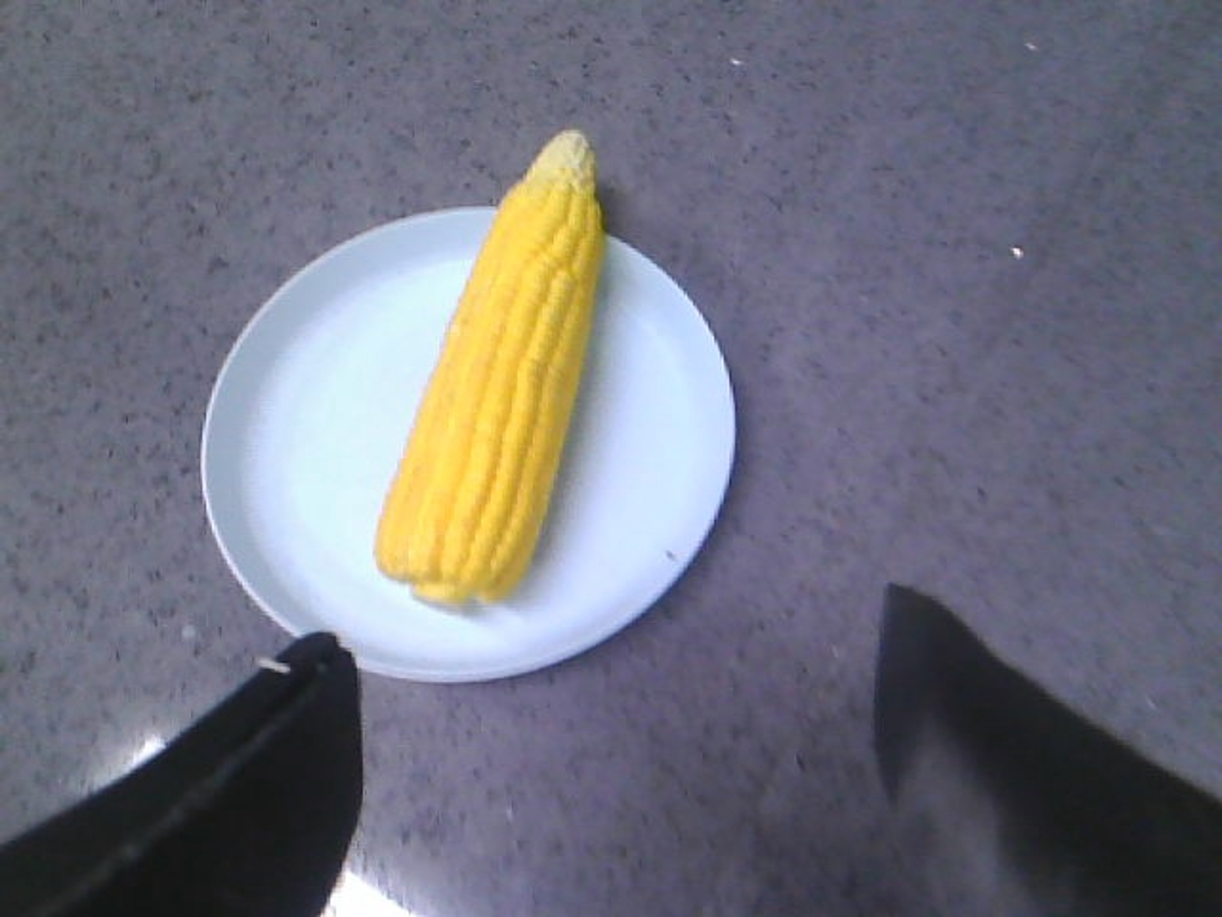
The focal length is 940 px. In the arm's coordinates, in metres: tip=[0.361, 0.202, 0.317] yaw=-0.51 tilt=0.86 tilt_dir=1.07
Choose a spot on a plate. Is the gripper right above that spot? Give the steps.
Plate: at (319, 383)
Going straight down, the gripper lands at: (639, 848)
Error right in the picture ≈ -0.114 m
Error up in the picture ≈ 0.162 m
Picture right, in the arm's axes = (cos(yaw), sin(yaw)) = (cos(-0.51), sin(-0.51)) = (0.873, -0.488)
Picture up, in the arm's axes = (-sin(yaw), cos(yaw)) = (0.488, 0.873)
Move = error right × picture right + error up × picture up = -0.114 × (0.873, -0.488) + 0.162 × (0.488, 0.873) = (-0.020, 0.197) m
Target = tip + move = (0.361, 0.202) + (-0.020, 0.197) = (0.341, 0.399) m
Distance to move = √((-0.020)² + 0.197²) = 0.198 m
Lined up (within 0.02 m)? 0.198 ≥ 0.02, so no
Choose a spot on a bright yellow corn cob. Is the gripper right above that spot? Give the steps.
Bright yellow corn cob: at (468, 497)
Going straight down, the gripper lands at: (639, 848)
Error right in the picture ≈ -0.049 m
Error up in the picture ≈ 0.095 m
Picture right, in the arm's axes = (cos(yaw), sin(yaw)) = (cos(-0.51), sin(-0.51)) = (0.873, -0.488)
Picture up, in the arm's axes = (-sin(yaw), cos(yaw)) = (0.488, 0.873)
Move = error right × picture right + error up × picture up = -0.049 × (0.873, -0.488) + 0.095 × (0.488, 0.873) = (0.004, 0.107) m
Target = tip + move = (0.361, 0.202) + (0.004, 0.107) = (0.365, 0.309) m
Distance to move = √(0.004² + 0.107²) = 0.107 m
Lined up (within 0.02 m)? 0.107 ≥ 0.02, so no
